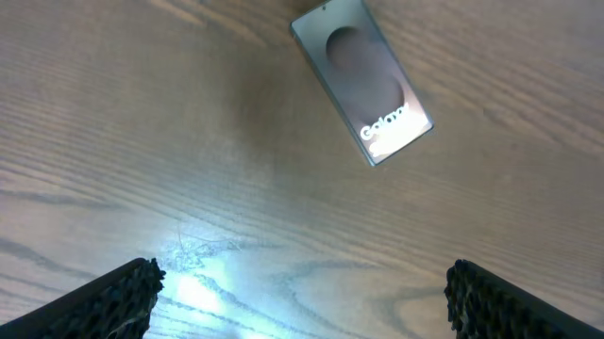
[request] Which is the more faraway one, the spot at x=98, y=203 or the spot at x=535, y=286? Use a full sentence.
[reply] Comparing the spot at x=535, y=286 and the spot at x=98, y=203, the more distant object is the spot at x=535, y=286.
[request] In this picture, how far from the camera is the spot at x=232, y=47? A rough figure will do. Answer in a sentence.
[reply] The camera's distance to the spot at x=232, y=47 comes out to 287mm.
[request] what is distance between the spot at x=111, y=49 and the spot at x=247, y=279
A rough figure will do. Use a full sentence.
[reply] The spot at x=247, y=279 lies at a distance from the spot at x=111, y=49 of about 242mm.
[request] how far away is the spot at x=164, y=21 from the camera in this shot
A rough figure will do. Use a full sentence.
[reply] The spot at x=164, y=21 has a depth from the camera of 276mm.
